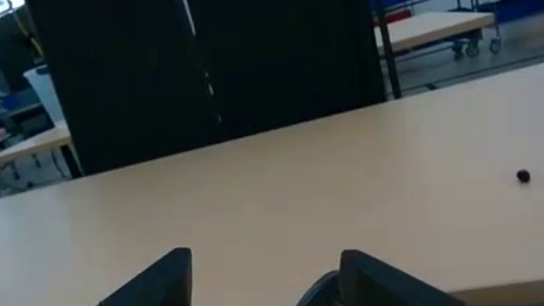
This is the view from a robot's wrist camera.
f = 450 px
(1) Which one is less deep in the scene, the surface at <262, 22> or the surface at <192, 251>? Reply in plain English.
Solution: It looks like the surface at <192, 251> is nearer.
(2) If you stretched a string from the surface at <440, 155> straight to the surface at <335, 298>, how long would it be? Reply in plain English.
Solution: The distance is about 39.9 cm.
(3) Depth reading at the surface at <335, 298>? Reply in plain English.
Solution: Roughly 37.1 cm from the viewpoint.
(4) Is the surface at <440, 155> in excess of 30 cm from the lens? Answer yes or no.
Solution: yes
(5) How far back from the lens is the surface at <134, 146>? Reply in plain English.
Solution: Roughly 132.6 cm.
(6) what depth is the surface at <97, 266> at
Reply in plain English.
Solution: Somewhere near 60.0 cm.
